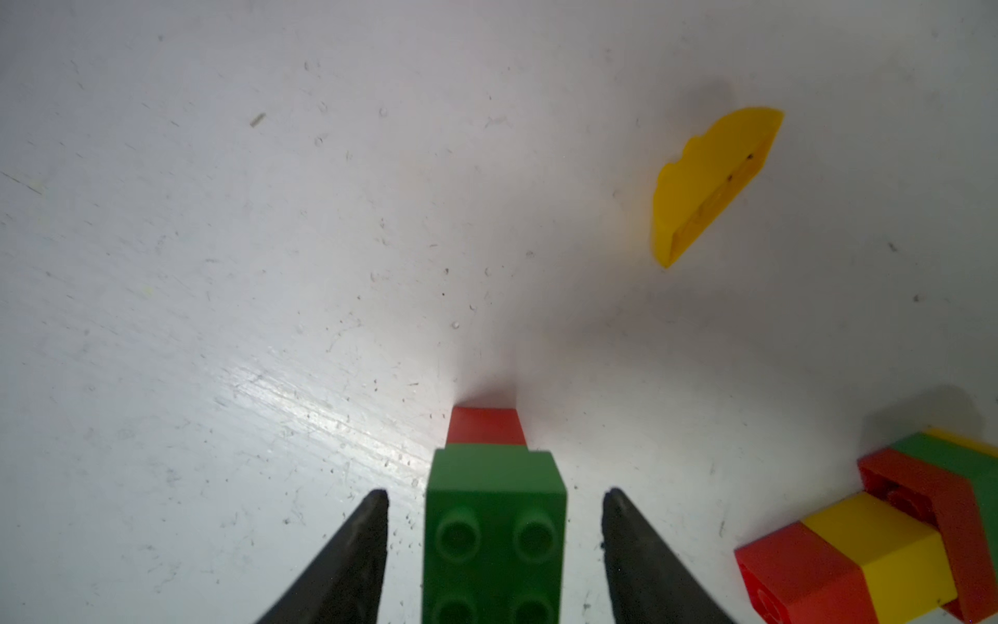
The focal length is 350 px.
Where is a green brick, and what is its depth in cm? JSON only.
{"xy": [497, 497], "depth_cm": 7.5}
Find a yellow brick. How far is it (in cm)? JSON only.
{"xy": [895, 547], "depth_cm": 15.8}
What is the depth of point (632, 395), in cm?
17.8
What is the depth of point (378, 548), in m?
0.087
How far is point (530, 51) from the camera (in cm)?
16.5
